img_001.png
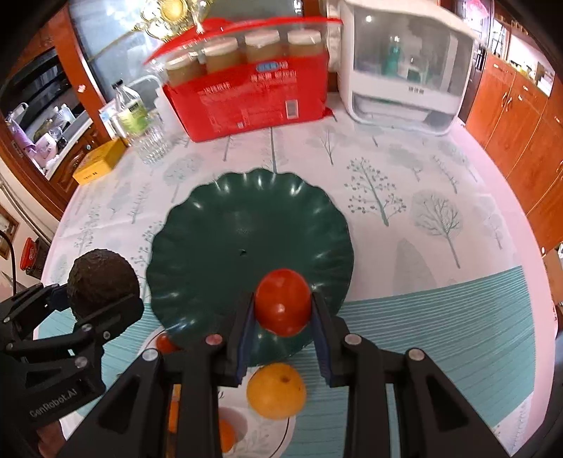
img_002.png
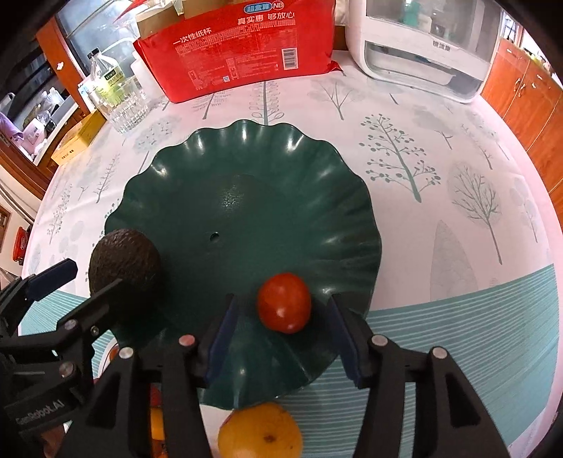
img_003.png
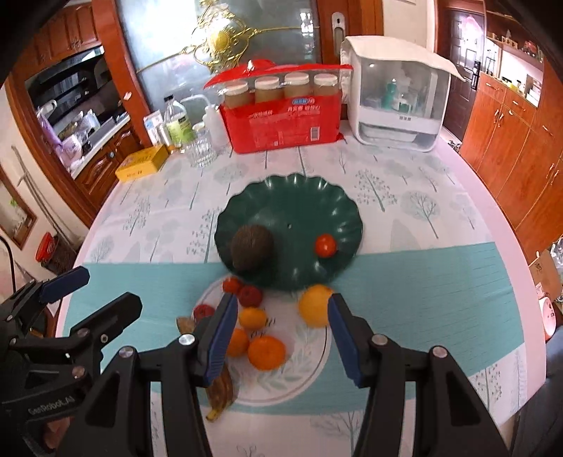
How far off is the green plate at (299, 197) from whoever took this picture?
398 mm
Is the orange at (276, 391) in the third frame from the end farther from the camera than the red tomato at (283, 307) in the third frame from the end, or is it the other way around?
the orange
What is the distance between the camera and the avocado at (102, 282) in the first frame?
97 mm
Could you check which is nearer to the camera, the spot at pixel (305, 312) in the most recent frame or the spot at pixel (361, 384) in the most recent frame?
the spot at pixel (361, 384) in the most recent frame
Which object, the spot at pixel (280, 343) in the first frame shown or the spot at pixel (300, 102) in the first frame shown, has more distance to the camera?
the spot at pixel (300, 102) in the first frame shown
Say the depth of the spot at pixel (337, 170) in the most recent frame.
451 mm
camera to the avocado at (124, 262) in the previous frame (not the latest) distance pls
113 mm
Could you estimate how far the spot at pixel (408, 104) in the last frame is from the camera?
377 mm
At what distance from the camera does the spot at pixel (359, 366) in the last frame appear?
66 mm
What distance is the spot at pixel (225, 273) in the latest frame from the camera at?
333 mm
